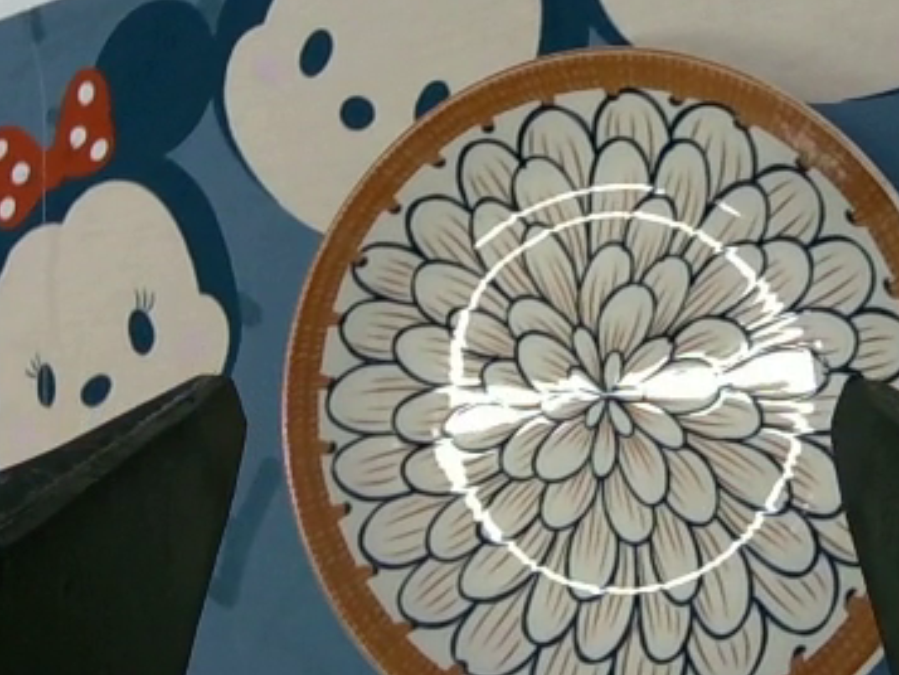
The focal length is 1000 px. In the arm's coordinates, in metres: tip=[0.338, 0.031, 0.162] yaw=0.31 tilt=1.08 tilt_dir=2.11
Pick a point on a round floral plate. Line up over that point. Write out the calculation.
Round floral plate: pixel (593, 311)
Spot straight below the gripper: (750, 417)
Gap right in the image: about -0.048 m
Gap up in the image: about 0.033 m
Image right, in the arm's axes = (cos(yaw), sin(yaw)) = (cos(0.31), sin(0.31)) = (0.952, 0.305)
Image up, in the arm's axes = (-sin(yaw), cos(yaw)) = (-0.305, 0.952)
Move = gap right * image right + gap up * image up = -0.048 * (0.952, 0.305) + 0.033 * (-0.305, 0.952) = (-0.056, 0.017) m
Goal = tip + move = (0.338, 0.031) + (-0.056, 0.017) = (0.282, 0.048) m
Distance to move = sqrt((-0.056)^2 + 0.017^2) = 0.059 m
Already lined up (within 0.02 m)? 0.059 >= 0.02, so no
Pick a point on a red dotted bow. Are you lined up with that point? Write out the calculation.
Red dotted bow: pixel (21, 172)
Spot straight below the gripper: (750, 417)
Gap right in the image: about -0.323 m
Gap up in the image: about 0.111 m
Image right, in the arm's axes = (cos(yaw), sin(yaw)) = (cos(0.31), sin(0.31)) = (0.952, 0.305)
Image up, in the arm's axes = (-sin(yaw), cos(yaw)) = (-0.305, 0.952)
Move = gap right * image right + gap up * image up = -0.323 * (0.952, 0.305) + 0.111 * (-0.305, 0.952) = (-0.341, 0.007) m
Goal = tip + move = (0.338, 0.031) + (-0.341, 0.007) = (-0.003, 0.038) m
Distance to move = sqrt((-0.341)^2 + 0.007^2) = 0.341 m
Lined up (within 0.02 m)? 0.341 >= 0.02, so no
